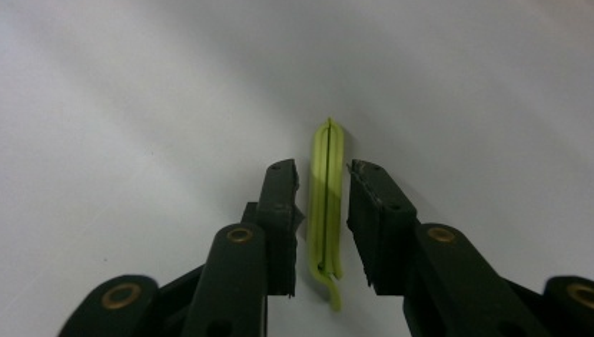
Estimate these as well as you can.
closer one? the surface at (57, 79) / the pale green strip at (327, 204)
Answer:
the pale green strip at (327, 204)
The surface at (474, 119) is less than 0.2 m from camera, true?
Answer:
yes
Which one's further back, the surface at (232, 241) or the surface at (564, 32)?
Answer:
the surface at (564, 32)
